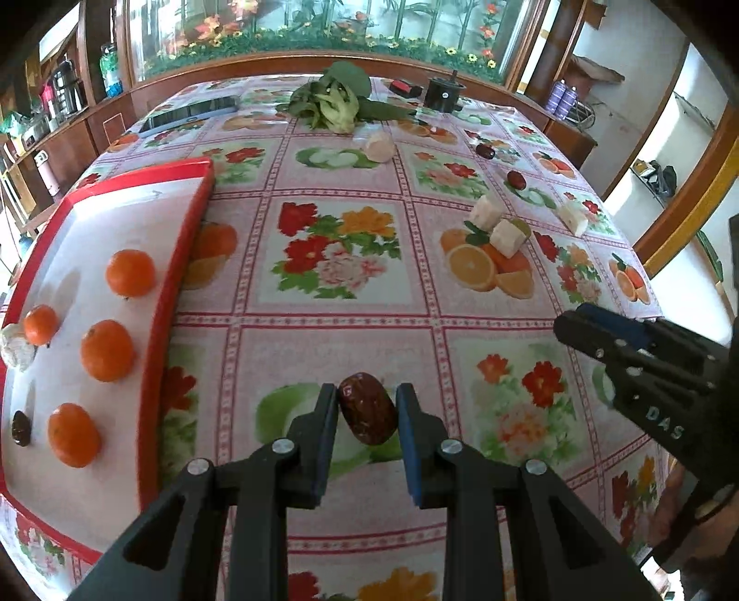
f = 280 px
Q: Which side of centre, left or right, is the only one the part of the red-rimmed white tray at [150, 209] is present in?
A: left
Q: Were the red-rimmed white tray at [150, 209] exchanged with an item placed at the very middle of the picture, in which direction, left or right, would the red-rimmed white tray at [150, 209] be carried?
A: right
